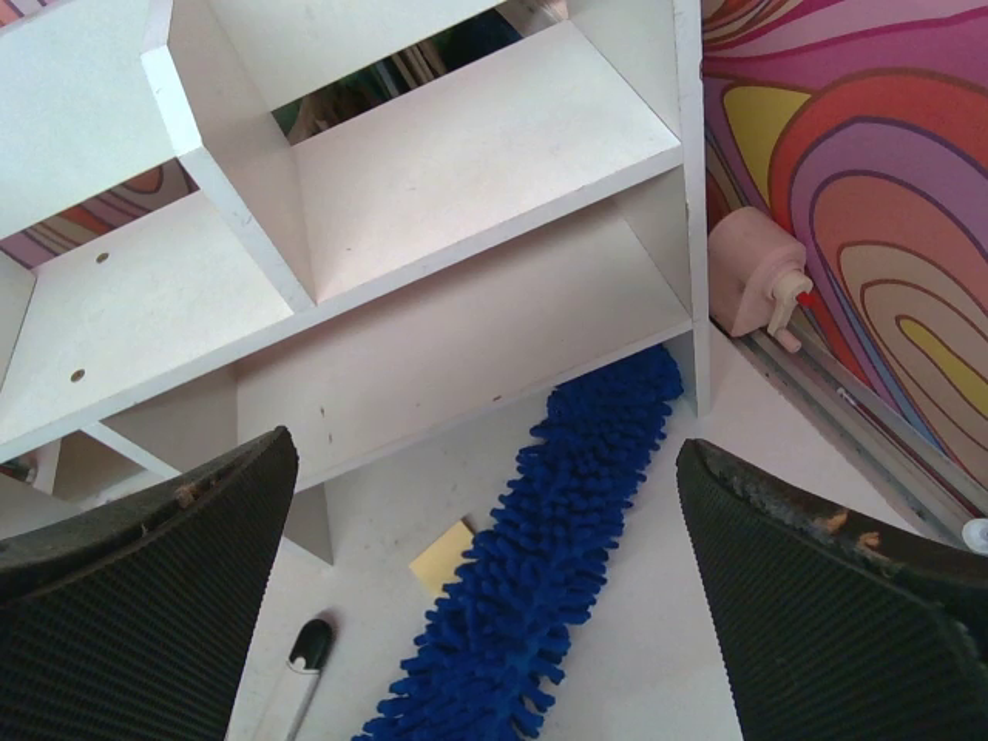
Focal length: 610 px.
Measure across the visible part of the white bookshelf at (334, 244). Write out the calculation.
Physical size ≈ 37.2 cm
Edge pixels: (87, 244), (704, 244)
Size in pixels = 704 - 87 = 617 px
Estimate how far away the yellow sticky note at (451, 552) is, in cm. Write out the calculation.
Physical size ≈ 5.2 cm
Edge pixels: (421, 582), (472, 532)
Size in pixels = sqrt((472 - 421)^2 + (582 - 532)^2) = 71 px
Depth = focal length * physical size / size in pixels = 610 * 5.2 / 71 = 44.7 cm
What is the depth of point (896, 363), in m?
0.436
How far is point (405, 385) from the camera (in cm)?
40.8
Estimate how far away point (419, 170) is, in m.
0.319
